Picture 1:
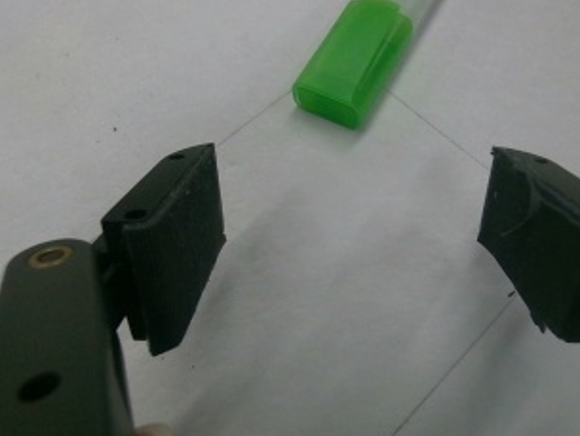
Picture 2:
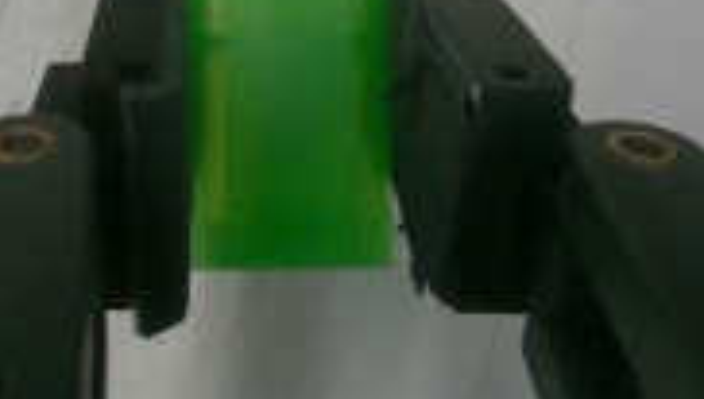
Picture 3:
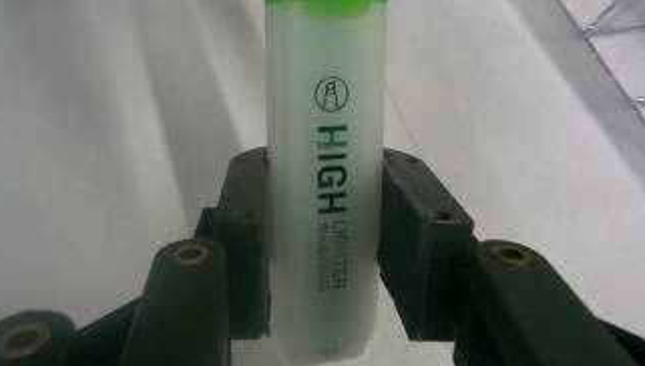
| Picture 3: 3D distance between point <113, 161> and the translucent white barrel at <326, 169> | 4.0 inches. |
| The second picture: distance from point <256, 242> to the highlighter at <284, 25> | 0.9 inches. |
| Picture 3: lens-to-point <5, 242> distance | 5.2 inches. |
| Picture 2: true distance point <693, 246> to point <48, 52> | 4.1 inches. |
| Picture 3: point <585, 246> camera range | 6.9 inches. |
